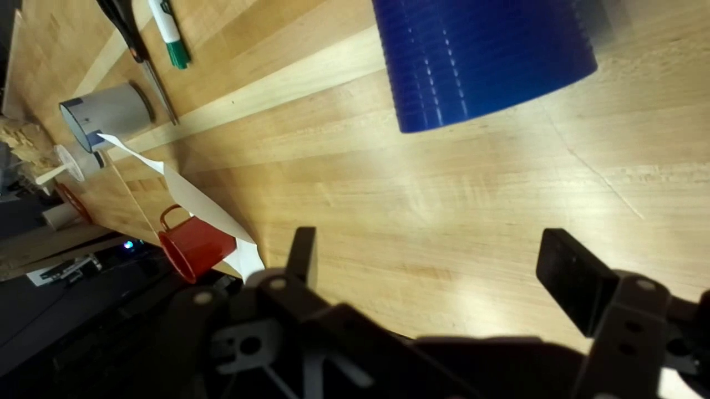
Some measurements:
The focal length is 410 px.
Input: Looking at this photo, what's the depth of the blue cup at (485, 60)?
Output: 137 millimetres
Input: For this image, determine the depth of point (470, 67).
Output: 139 millimetres
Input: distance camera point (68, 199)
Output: 1644 millimetres
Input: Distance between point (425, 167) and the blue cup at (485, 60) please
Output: 148 millimetres
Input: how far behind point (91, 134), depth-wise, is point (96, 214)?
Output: 922 millimetres
